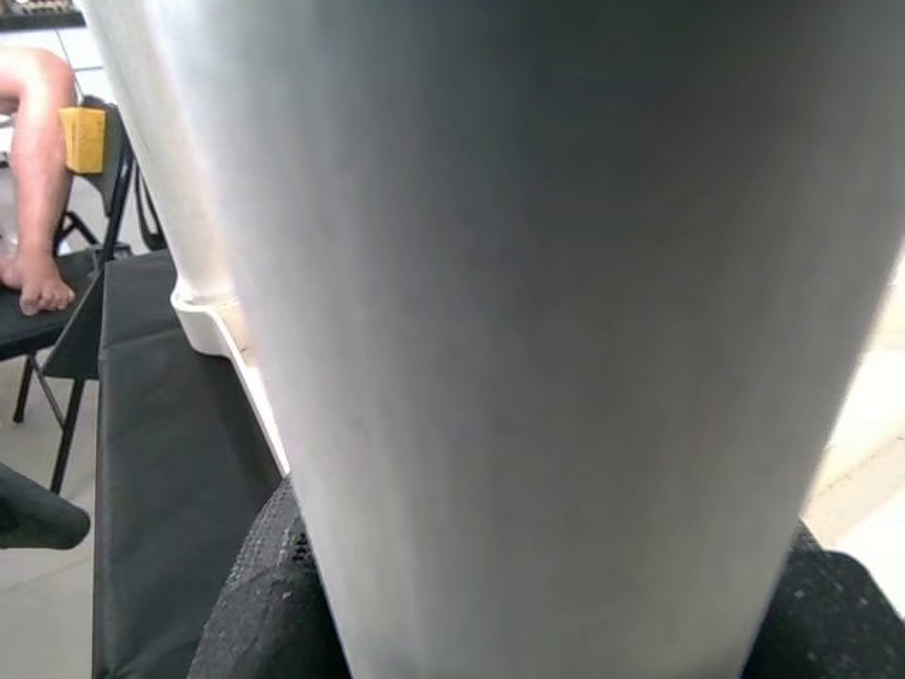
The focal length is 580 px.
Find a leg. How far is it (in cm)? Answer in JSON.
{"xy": [523, 326], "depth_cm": 4.9}
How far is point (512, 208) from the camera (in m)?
0.04
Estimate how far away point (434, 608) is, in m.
0.06
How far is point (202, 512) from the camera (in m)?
0.26
